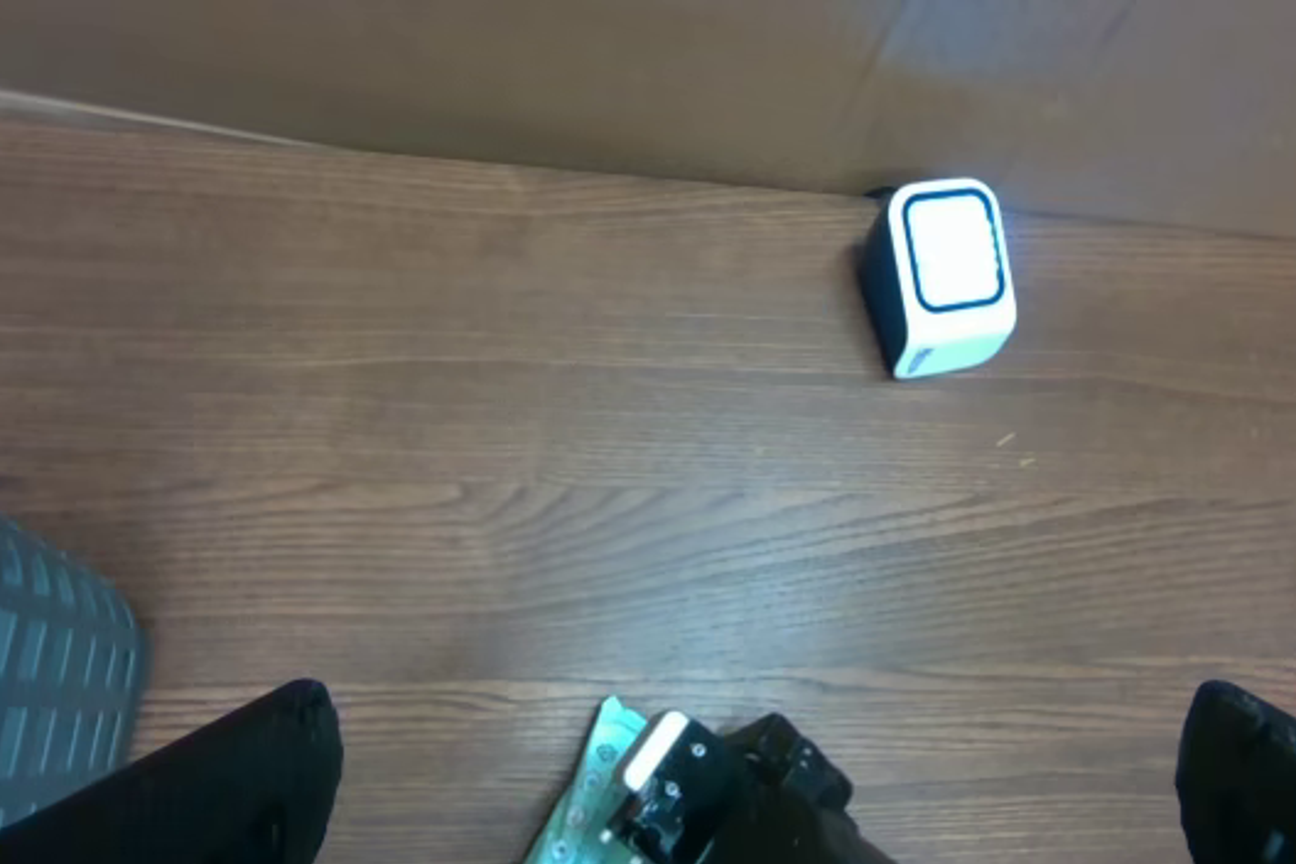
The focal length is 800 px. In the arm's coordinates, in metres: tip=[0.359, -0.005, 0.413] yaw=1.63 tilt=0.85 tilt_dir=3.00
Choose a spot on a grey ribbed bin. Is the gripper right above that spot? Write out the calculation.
Grey ribbed bin: at (30, 663)
Where the gripper would land: (591, 746)
Offset right in the image ~ -0.236 m
Offset up in the image ~ 0.028 m
Image right, in the arm's axes = (cos(yaw), sin(yaw)) = (cos(1.63), sin(1.63)) = (-0.059, 0.998)
Image up, in the arm's axes = (-sin(yaw), cos(yaw)) = (-0.998, -0.059)
Move = offset right * image right + offset up * image up = -0.236 * (-0.059, 0.998) + 0.028 * (-0.998, -0.059) = (-0.014, -0.237) m
Target = tip + move = (0.359, -0.005) + (-0.014, -0.237) = (0.345, -0.242) m
Distance to move = sqrt((-0.014)**2 + (-0.237)**2) = 0.237 m
Lined up (within 0.02 m)? 0.237 >= 0.02, so no
